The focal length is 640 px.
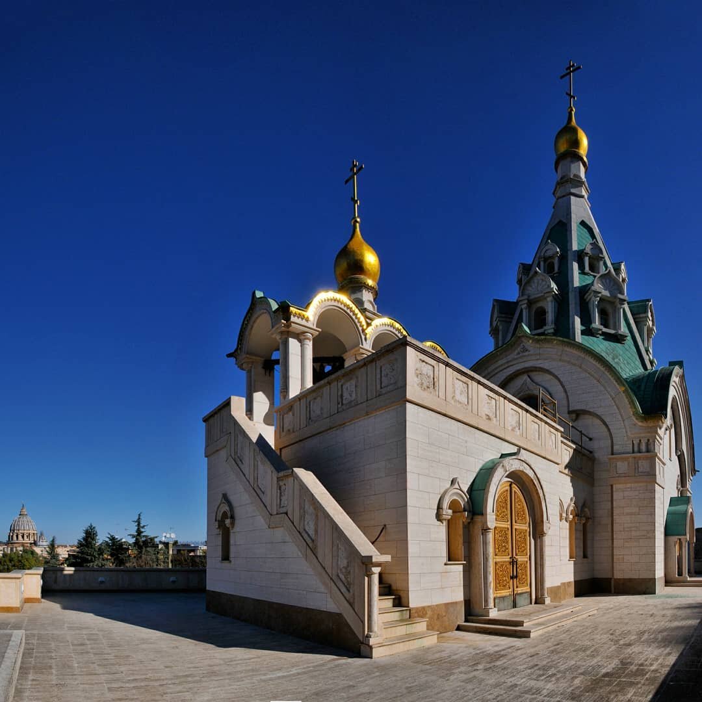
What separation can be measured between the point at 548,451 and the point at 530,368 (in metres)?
6.64

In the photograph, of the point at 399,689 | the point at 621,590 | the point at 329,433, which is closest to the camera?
the point at 399,689

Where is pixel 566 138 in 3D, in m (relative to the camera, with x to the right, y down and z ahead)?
(9.04, -8.93, 26.77)

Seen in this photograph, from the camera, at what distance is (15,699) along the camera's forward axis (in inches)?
237

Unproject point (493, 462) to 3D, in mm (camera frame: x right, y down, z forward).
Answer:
(2647, 2068, 11836)

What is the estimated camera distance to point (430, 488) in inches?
403

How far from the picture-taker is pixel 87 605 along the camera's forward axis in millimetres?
14547

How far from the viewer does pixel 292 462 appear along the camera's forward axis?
44.8ft

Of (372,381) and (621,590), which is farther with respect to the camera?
(621,590)

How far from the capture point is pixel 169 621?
12.0m

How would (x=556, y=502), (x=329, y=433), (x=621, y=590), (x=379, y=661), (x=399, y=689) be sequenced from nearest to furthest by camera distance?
(x=399, y=689) → (x=379, y=661) → (x=329, y=433) → (x=556, y=502) → (x=621, y=590)

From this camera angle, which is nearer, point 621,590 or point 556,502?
point 556,502

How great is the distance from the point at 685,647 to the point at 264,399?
35.8ft

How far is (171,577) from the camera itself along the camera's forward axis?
62.4 ft

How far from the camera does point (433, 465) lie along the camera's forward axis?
10383 millimetres

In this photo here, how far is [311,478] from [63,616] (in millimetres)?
6159

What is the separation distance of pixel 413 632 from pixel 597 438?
12.6m

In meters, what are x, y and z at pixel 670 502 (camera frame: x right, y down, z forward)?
(10.51, 4.99, 20.98)

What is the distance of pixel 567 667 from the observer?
772 centimetres

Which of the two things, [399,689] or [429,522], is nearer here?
[399,689]

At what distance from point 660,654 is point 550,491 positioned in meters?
6.53

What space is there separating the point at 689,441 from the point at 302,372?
58.8 feet

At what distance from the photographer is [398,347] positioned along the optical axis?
33.9ft
